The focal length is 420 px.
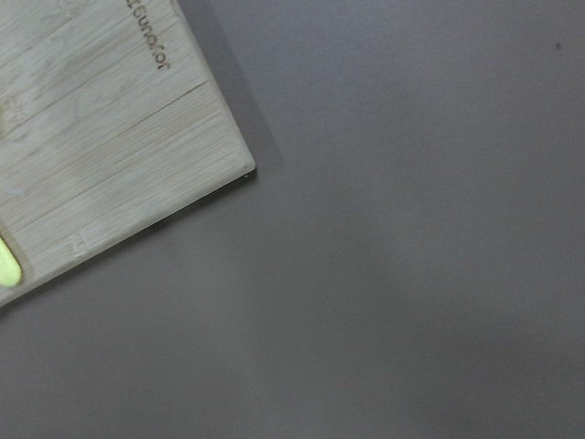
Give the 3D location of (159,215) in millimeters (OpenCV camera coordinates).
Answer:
(-95, -2, 301)

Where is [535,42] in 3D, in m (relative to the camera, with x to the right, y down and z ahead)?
(0.148, -0.107, 0.258)

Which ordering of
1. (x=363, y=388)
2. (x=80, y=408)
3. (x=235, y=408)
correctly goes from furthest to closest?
(x=80, y=408)
(x=235, y=408)
(x=363, y=388)

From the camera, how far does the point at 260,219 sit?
0.988 ft

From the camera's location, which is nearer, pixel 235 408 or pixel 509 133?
pixel 509 133

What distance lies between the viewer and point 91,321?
0.335 metres

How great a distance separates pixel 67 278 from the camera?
0.337 meters

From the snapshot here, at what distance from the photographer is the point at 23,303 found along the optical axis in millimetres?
348

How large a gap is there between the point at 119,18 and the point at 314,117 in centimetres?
15.3

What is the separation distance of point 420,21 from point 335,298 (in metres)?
0.190

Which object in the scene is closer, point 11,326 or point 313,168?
point 313,168

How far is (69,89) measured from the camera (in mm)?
305

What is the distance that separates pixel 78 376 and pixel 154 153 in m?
0.195

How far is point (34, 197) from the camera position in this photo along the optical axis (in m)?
0.317

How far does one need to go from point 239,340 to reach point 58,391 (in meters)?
0.167

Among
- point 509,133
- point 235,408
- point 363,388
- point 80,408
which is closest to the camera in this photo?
point 509,133

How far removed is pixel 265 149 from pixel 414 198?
10.7 centimetres

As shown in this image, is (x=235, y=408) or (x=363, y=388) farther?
(x=235, y=408)

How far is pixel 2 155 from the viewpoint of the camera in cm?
32.1

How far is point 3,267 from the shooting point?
0.319 metres

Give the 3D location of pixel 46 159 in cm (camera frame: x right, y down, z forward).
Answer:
(-18.4, -4.3, 31.3)

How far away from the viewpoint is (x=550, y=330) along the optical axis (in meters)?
0.267

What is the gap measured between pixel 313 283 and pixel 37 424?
26.9 cm
